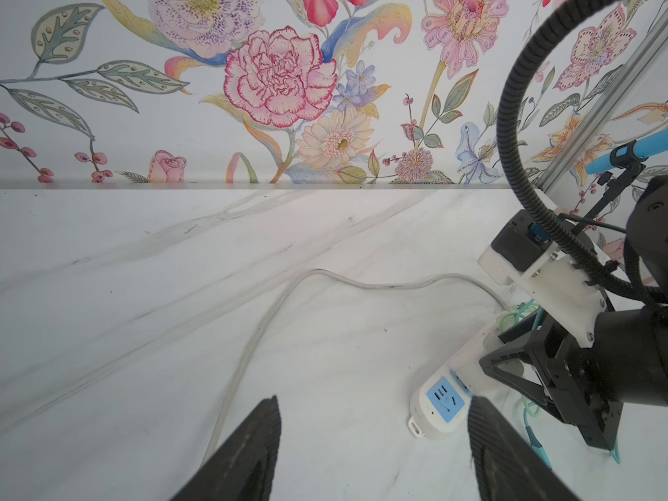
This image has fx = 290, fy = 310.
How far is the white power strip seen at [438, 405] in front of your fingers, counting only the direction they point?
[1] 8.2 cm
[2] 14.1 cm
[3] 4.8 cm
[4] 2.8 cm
[2] 14.1 cm
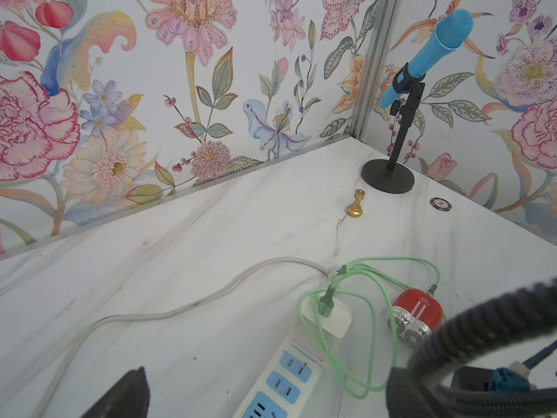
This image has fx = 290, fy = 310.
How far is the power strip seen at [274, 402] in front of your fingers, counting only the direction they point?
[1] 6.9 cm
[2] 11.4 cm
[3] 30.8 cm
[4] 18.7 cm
[2] 11.4 cm
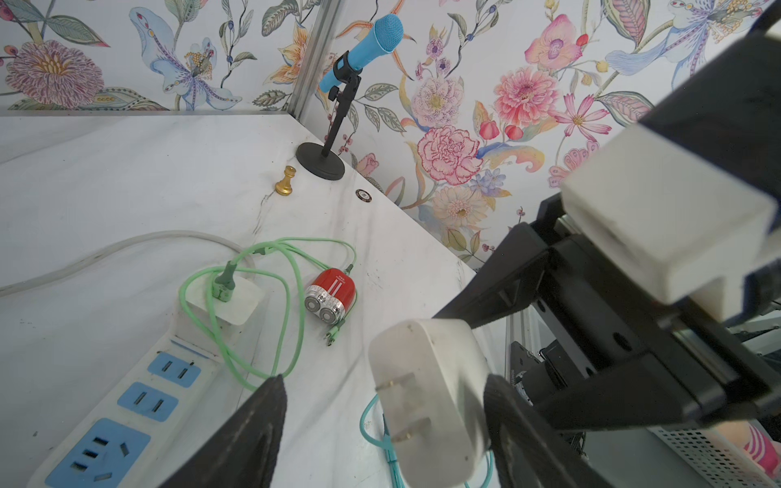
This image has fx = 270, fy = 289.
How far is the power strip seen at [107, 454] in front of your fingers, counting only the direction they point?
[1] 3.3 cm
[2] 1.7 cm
[1] 3.3 cm
